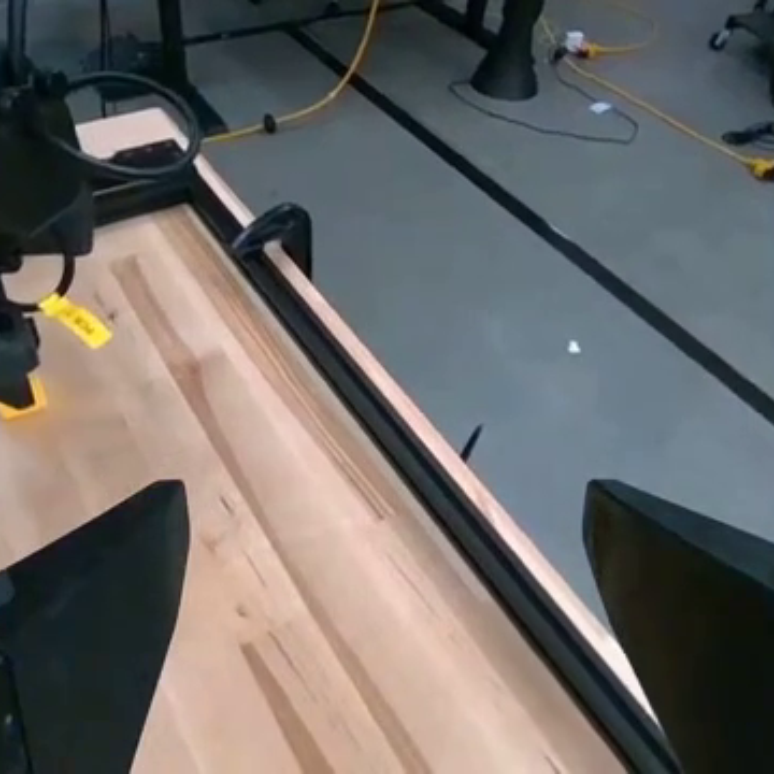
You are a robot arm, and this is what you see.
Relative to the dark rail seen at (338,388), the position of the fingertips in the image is lower.
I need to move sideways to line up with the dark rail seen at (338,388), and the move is 0.2 inches left.
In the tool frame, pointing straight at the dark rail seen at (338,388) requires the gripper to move down.
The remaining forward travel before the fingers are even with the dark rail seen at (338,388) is 14.8 inches.
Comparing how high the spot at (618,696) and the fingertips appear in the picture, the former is lower.
